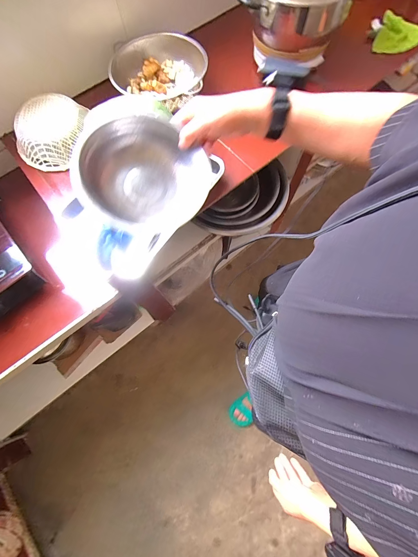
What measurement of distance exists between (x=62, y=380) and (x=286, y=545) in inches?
49.47

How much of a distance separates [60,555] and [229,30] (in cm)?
239.3

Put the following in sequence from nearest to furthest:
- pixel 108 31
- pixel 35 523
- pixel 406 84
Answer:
pixel 108 31 → pixel 35 523 → pixel 406 84

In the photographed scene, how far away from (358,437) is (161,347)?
131.7 cm

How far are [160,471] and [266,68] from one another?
151.2cm

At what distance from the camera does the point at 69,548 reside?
1.13m

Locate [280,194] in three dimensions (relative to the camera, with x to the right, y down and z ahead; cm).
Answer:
(24.9, -29.1, 89.3)

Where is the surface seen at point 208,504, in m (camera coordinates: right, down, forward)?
(-0.003, 1.040, 1.176)

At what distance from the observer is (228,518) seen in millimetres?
1157

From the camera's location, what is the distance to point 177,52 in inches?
33.87

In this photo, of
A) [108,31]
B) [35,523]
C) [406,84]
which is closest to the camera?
[108,31]

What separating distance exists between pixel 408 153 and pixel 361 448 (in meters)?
0.23

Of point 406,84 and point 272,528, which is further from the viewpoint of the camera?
point 406,84

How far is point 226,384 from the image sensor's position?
4.381ft

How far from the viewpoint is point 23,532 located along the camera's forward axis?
1039mm

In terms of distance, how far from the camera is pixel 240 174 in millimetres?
741

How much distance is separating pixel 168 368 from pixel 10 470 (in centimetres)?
81.3

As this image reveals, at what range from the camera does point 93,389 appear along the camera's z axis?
1331 millimetres

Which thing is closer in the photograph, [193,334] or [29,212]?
[29,212]

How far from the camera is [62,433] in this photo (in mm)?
1269

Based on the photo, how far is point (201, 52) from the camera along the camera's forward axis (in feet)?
2.70

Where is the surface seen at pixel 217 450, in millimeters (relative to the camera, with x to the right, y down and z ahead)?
(39, 829, 1235)
